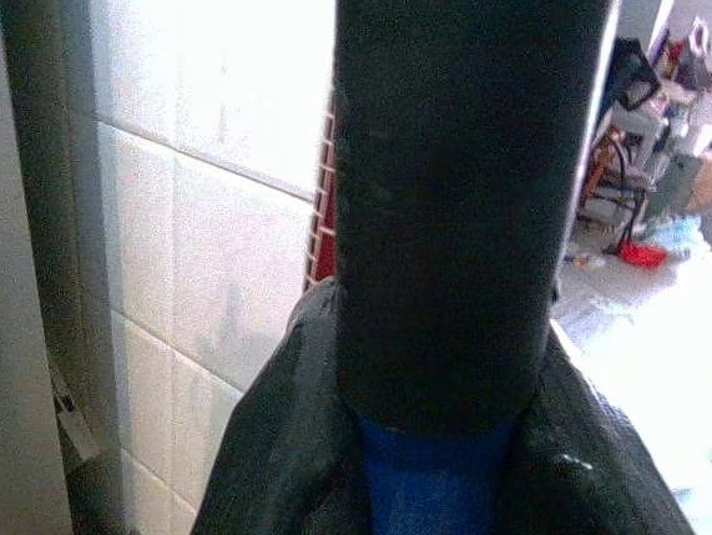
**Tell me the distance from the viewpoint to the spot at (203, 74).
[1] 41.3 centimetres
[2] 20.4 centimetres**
1

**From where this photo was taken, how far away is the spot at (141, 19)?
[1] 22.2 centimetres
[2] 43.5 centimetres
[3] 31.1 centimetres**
2

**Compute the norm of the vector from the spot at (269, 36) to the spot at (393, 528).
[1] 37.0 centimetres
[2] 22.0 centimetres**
1

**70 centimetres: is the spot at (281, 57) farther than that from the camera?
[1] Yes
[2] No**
2

